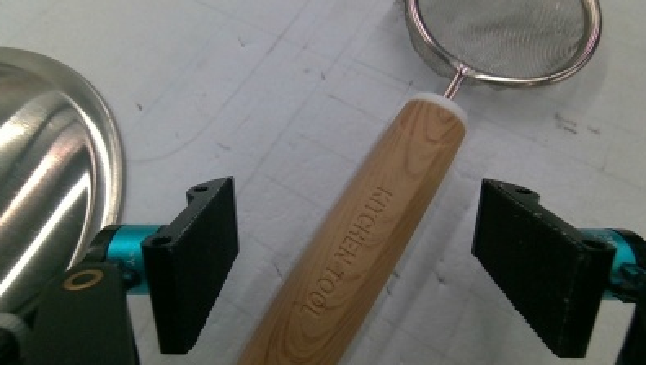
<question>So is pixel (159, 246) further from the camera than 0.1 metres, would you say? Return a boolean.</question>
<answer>False</answer>
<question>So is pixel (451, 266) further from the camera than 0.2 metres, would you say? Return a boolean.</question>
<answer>False</answer>
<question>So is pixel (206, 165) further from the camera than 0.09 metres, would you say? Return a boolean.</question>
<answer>True</answer>
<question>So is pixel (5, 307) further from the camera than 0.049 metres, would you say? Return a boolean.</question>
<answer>True</answer>
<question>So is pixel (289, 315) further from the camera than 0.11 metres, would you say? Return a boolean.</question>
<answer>False</answer>
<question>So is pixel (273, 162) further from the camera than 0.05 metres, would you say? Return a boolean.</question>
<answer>True</answer>
